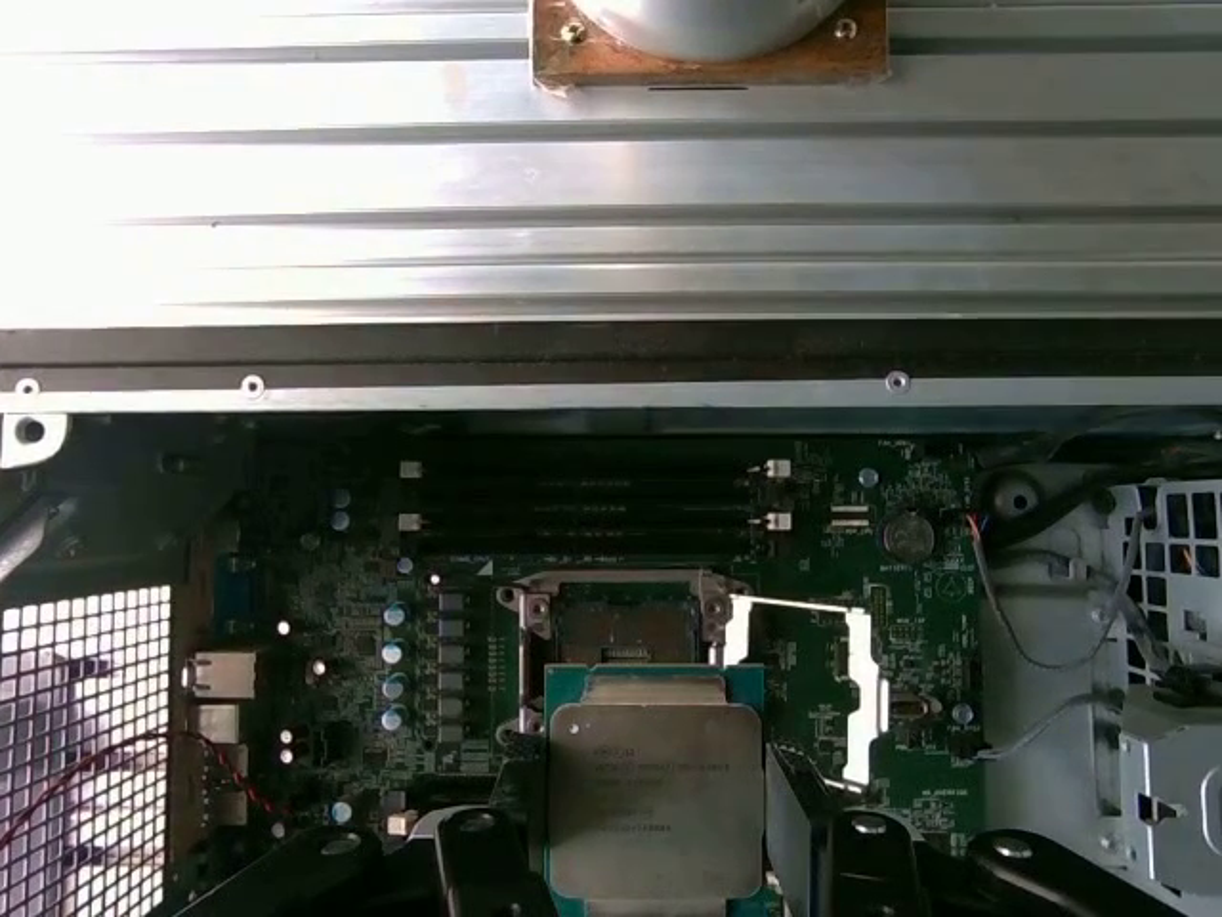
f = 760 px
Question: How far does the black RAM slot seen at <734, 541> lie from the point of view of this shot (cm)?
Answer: 30.3

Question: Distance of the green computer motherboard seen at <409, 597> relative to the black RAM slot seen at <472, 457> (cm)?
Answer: 6.2

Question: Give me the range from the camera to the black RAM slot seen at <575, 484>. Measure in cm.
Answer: 30.7

